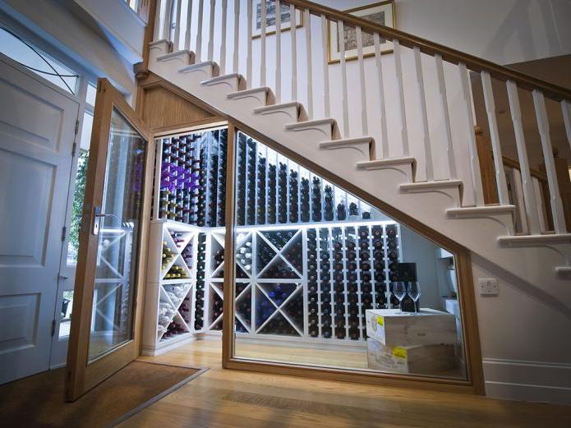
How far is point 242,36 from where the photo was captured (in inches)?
146

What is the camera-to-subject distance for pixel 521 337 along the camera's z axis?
1.77 m

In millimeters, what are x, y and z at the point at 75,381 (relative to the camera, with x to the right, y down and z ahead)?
(-1157, 922, 1719)

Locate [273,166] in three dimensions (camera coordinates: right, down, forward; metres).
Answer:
(-0.10, -0.43, 2.82)

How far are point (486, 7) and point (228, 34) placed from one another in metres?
2.66

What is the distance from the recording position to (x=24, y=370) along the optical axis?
2.08 m

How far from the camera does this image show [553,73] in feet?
9.74

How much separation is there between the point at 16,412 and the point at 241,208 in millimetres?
1795

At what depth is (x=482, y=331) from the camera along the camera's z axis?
185 centimetres

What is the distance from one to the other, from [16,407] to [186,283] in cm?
173

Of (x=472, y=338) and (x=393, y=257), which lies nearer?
(x=472, y=338)

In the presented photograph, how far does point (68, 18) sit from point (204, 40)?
170cm

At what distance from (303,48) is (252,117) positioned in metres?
1.46

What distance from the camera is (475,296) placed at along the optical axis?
1880 millimetres

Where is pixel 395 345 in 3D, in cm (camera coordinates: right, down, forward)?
(74, 88, 210)

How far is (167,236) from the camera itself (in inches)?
119

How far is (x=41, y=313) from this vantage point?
2189 mm

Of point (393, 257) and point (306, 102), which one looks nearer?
point (393, 257)

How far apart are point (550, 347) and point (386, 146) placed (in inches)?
57.2

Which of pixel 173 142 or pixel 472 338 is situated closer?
pixel 472 338

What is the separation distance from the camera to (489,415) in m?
1.57

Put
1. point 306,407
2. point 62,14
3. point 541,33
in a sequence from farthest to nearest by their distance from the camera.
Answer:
point 541,33
point 62,14
point 306,407

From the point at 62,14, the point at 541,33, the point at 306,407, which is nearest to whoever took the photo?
the point at 306,407
